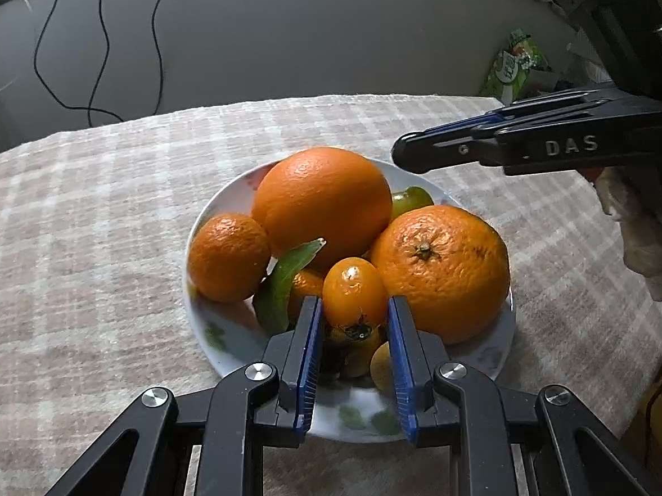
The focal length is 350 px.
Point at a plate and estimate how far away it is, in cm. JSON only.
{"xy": [351, 410], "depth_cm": 12.8}
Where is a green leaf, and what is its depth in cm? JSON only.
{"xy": [270, 301], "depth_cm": 13.8}
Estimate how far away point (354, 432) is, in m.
0.115
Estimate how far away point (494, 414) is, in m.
0.061
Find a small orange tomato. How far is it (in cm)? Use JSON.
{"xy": [354, 296], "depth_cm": 11.4}
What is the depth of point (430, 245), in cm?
15.0
